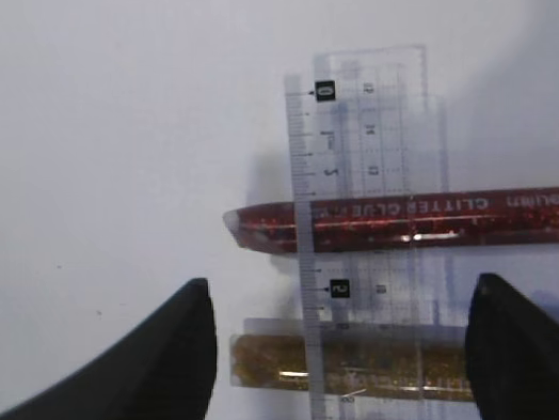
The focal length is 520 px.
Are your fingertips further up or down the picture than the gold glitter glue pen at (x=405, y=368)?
The fingertips are further up in the picture.
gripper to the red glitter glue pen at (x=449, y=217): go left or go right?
right
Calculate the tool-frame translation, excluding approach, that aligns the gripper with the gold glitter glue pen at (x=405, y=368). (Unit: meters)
Move 0.02 m to the right and 0.03 m down.
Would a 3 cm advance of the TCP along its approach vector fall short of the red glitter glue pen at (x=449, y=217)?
no
